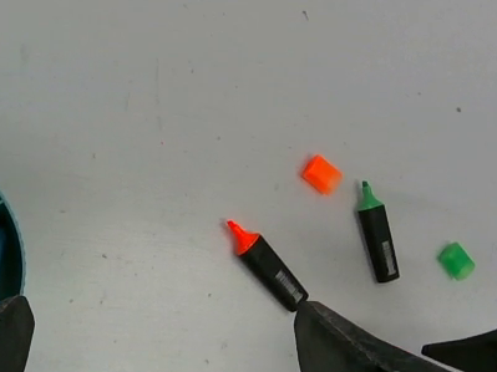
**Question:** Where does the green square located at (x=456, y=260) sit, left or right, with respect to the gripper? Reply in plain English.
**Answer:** To center on the green square located at (x=456, y=260), the arm must translate right.

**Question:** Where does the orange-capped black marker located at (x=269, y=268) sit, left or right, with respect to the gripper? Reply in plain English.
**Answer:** To center on the orange-capped black marker located at (x=269, y=268), the arm must translate right.

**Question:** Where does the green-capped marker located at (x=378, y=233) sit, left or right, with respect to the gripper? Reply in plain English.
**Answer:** To center on the green-capped marker located at (x=378, y=233), the arm must translate right.

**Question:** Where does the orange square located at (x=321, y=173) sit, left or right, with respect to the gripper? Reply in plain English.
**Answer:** To center on the orange square located at (x=321, y=173), the arm must translate right.

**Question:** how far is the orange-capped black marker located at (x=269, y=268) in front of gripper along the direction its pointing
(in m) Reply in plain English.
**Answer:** Measured along the approach axis, the fingertips are short of the orange-capped black marker located at (x=269, y=268) by 0.177 metres.

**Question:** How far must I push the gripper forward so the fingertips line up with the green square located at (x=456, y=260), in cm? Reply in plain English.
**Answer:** Along where the gripper points, the separation between its tips and the green square located at (x=456, y=260) is 23.0 centimetres.

